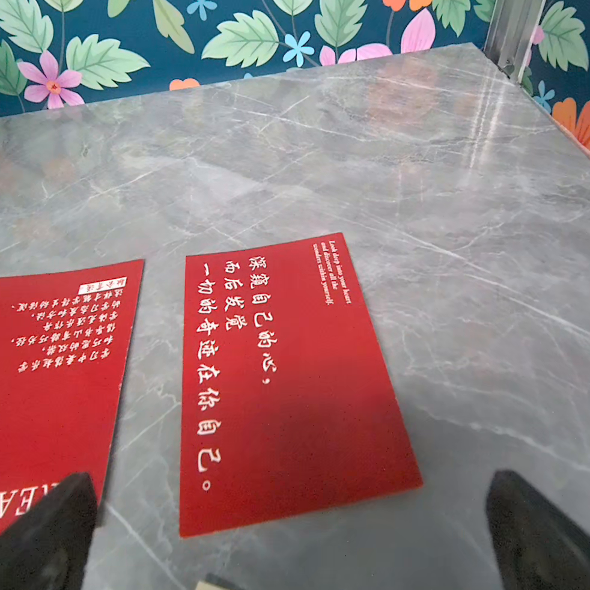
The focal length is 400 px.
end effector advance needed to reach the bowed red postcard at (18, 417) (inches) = 3
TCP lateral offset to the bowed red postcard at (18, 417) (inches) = left 5
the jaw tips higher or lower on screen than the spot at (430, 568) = higher
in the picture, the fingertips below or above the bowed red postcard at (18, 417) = below
